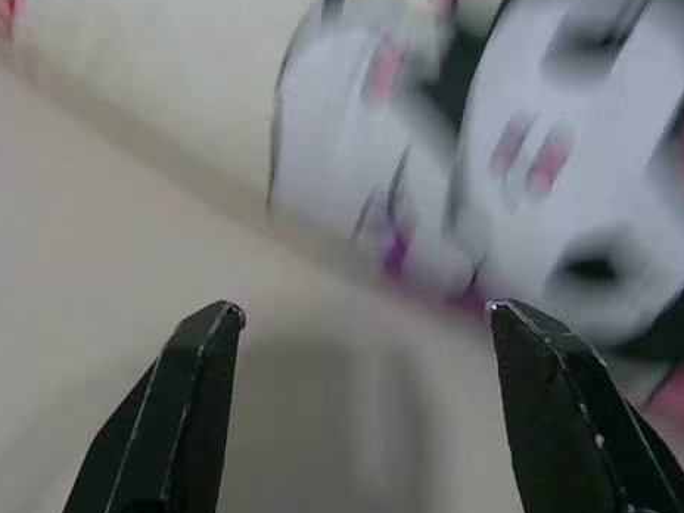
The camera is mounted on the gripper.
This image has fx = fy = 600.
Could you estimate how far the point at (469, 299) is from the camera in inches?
approximately 9.9 in
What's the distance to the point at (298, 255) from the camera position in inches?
approximately 10.3 in
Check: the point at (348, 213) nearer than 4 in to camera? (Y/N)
N
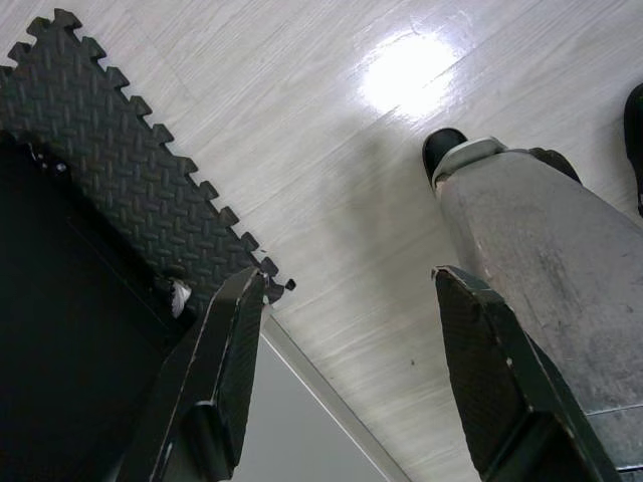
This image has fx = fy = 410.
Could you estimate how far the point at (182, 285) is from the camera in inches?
approximately 26.0 in
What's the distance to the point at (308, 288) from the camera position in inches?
approximately 26.4 in
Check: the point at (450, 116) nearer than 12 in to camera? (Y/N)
N
